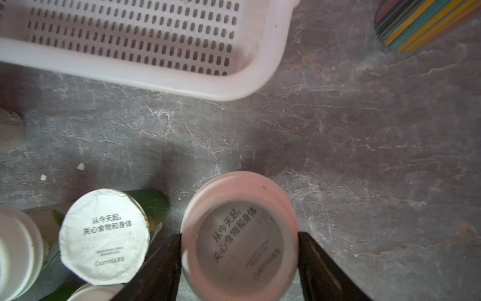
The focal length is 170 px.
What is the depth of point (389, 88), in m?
0.201
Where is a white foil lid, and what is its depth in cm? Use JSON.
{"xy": [104, 237], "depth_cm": 13.9}
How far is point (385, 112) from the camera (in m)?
0.200
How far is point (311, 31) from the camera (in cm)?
20.5
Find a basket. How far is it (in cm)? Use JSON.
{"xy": [198, 48], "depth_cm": 20.1}
